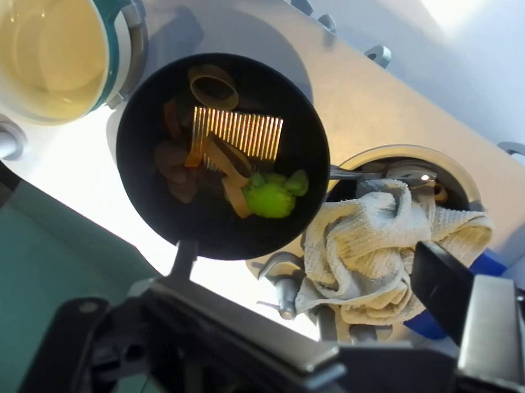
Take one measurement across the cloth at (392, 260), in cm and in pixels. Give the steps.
Real size ≈ 13.8 cm
Opposite edges: (378, 324), (408, 188)
Size in pixels = √((408 - 378)² + (324 - 188)²) = 139 px
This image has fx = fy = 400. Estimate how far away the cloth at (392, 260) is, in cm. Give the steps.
Distance from the camera = focal length × real size / size in pixels = 400 × 13.8 / 139 = 39.7 cm
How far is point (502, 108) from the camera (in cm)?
76.6
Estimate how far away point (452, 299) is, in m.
0.138
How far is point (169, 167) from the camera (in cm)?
35.4
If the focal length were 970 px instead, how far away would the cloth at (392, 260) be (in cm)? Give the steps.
Distance from the camera = focal length × real size / size in pixels = 970 × 13.8 / 139 = 96.3 cm
